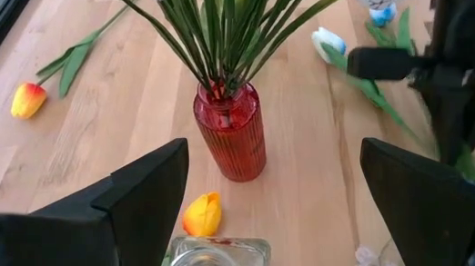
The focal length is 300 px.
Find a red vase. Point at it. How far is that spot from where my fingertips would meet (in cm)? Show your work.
Where the fingertips would meet: pixel (275, 157), depth ≈ 11.0 cm
Red vase: pixel (228, 117), depth ≈ 21.8 cm
Forward = object depth − fingertip depth = 21.8 − 11.0 = 10.8 cm
Right of the fingertips ≈ -2.4 cm
Down from the fingertips ≈ -1.0 cm
Straight-line distance = √(forward² + right² + down²) = √(10.8² + (-2.4)² + (-1.0)²) = 11.1 cm
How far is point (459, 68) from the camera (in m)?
0.222
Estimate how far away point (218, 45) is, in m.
0.172
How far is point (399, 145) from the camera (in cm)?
31.3
